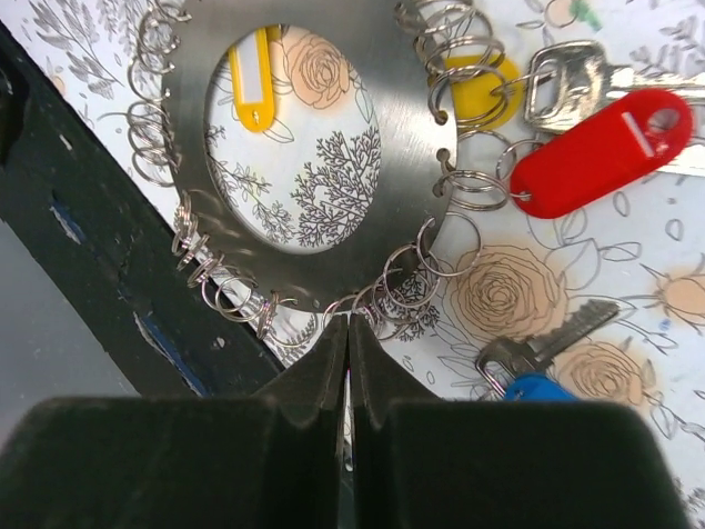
please estimate depth for the spot at (325, 150)
In m, please. Answer in JSON.
Answer: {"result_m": 0.169}
Along the viewing direction, how far away is the spot at (430, 321)? In m, please. Answer in JSON.
Answer: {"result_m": 0.170}
Does the spot at (157, 153) sit beyond the 0.29 metres mark from the camera? Answer in JSON.
Answer: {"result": false}
How far away from the viewer does the spot at (398, 247) sit? In m, please. Answer in JSON.
Answer: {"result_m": 0.161}
In this picture, how far from the camera is the spot at (231, 276)? In m, please. Answer in JSON.
Answer: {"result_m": 0.214}
Measure how far the spot at (170, 170) and the spot at (289, 180) are from each other. In m, please. Answer in JSON.
Answer: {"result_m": 0.068}
